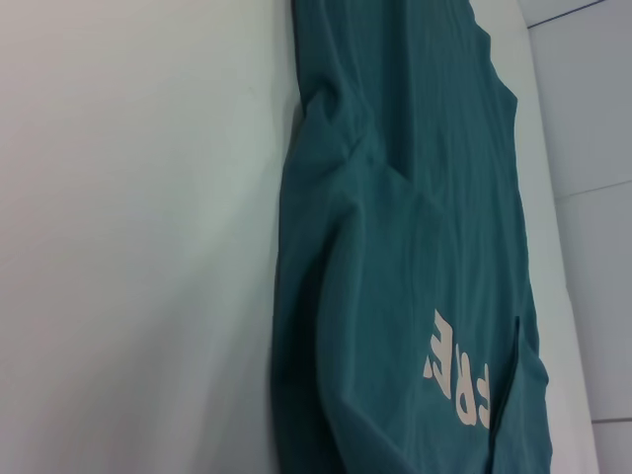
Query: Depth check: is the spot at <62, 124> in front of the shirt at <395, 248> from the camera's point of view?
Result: Yes.
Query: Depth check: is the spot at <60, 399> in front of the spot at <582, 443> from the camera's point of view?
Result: Yes.
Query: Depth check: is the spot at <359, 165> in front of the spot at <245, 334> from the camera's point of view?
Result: No.
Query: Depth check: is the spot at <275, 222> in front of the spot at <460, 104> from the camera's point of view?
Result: Yes.
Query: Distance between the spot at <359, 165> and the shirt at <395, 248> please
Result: 0.055 m.
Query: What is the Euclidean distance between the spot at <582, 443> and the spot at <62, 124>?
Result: 0.767 m.
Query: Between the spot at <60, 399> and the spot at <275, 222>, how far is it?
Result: 0.118 m.
